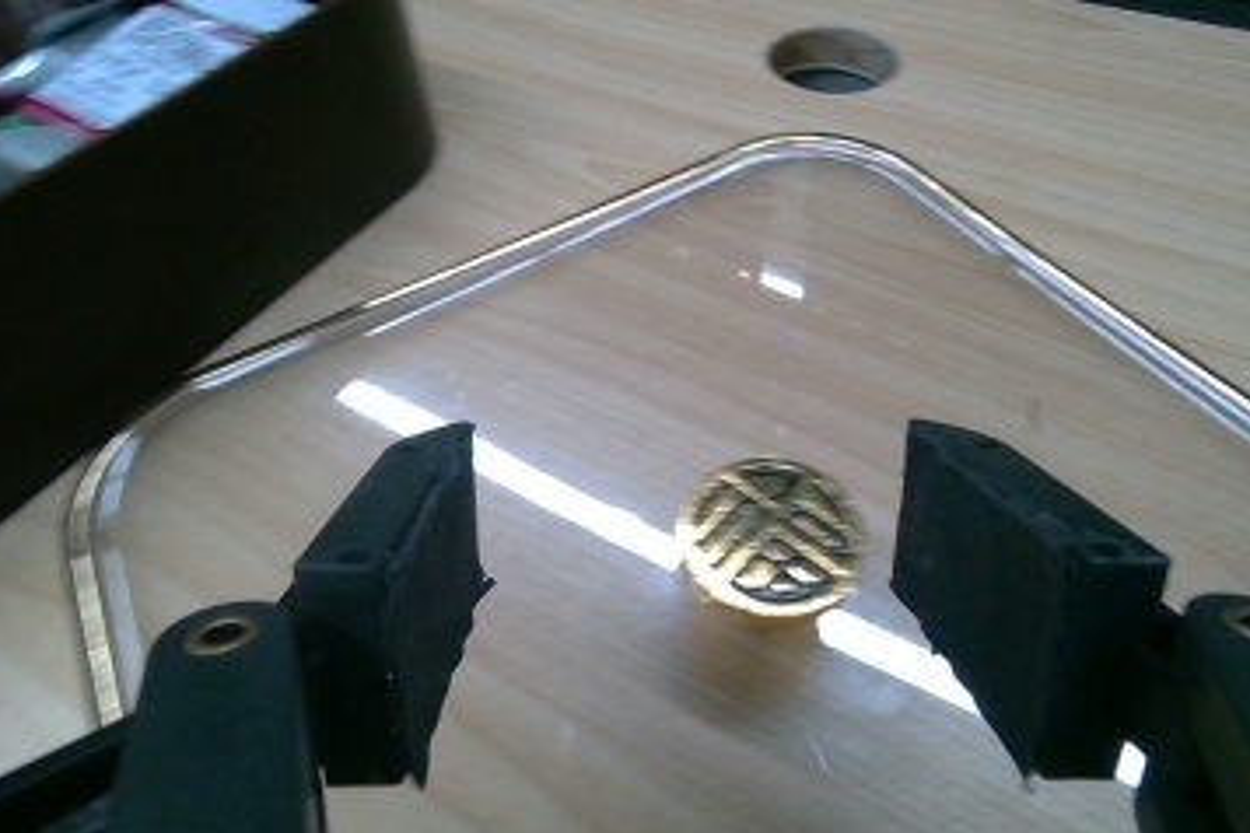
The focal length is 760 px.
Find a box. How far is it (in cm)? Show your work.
Location: (57, 302)
Opposite edges: (38, 177), (187, 367)
Apparent span = √((187 - 38)² + (367 - 177)²) = 241 px
Physical span ≈ 5.9 cm
Depth = focal length · physical span / apparent span = 760 · 5.9 / 241 = 18.6 cm
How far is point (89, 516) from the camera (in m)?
0.181
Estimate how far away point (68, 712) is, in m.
0.153
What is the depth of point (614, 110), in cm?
27.7
